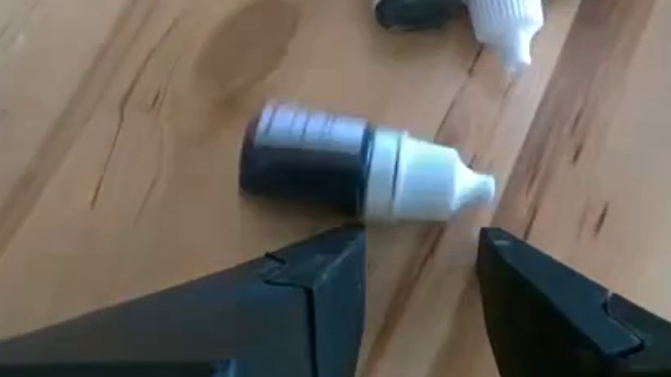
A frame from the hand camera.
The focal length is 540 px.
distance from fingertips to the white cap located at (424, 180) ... 0.6 inches
